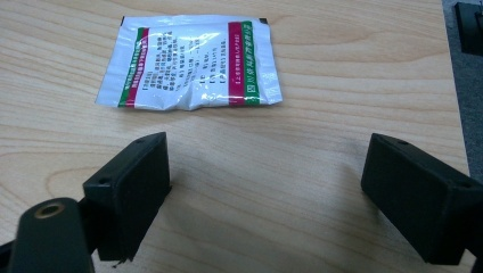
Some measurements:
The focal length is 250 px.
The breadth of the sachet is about 8.1 cm.
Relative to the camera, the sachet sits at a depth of 12.3 cm.
